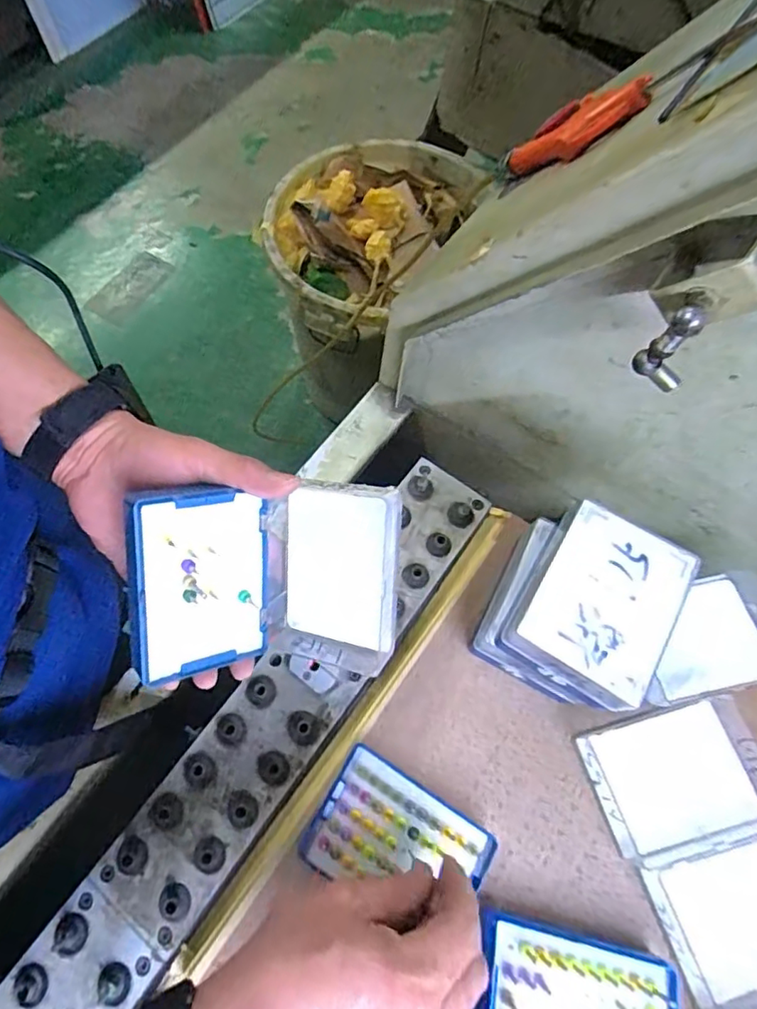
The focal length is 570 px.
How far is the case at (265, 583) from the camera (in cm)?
33.0
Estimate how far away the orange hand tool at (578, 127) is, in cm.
45.1
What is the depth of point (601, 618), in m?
0.34
